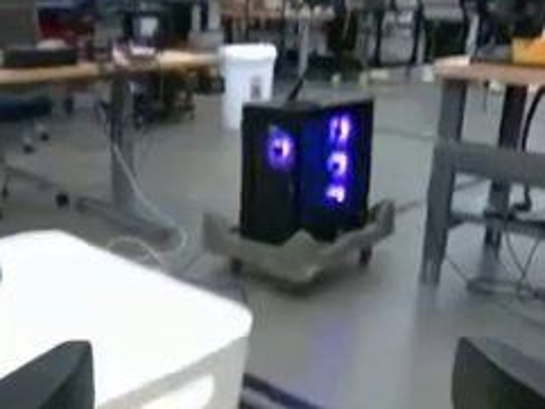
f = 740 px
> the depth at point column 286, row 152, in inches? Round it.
Around 94in.
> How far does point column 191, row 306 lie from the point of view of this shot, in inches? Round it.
Around 15in.
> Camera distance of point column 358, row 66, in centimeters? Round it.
Around 442cm.
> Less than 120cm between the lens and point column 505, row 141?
No.
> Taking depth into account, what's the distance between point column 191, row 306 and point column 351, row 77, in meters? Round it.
Around 4.14m.
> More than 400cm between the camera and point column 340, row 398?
No.
